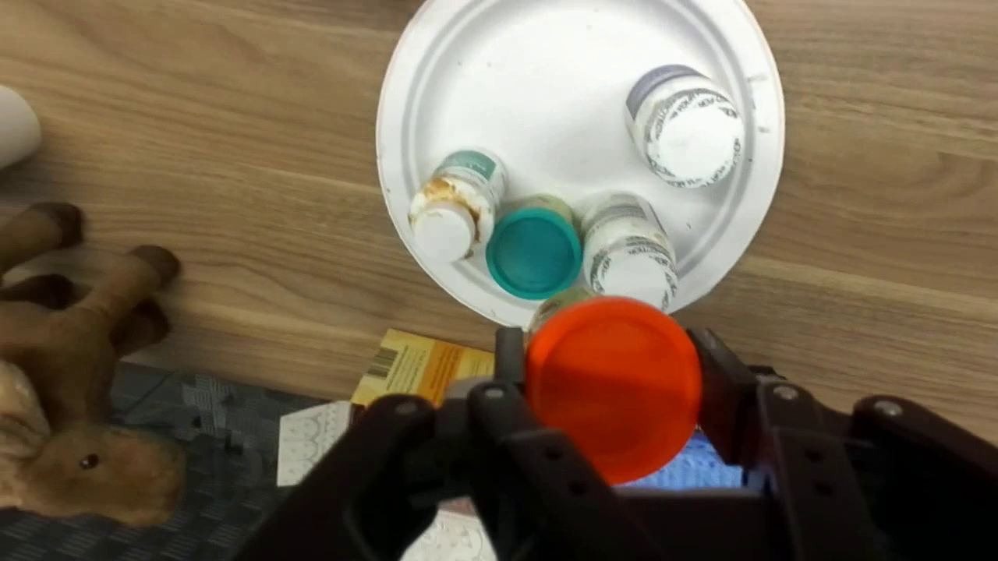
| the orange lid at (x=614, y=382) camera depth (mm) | 153 |
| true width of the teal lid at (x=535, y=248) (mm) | 51 |
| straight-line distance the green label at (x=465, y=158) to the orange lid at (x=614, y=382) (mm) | 186 |
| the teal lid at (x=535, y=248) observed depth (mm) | 306 |
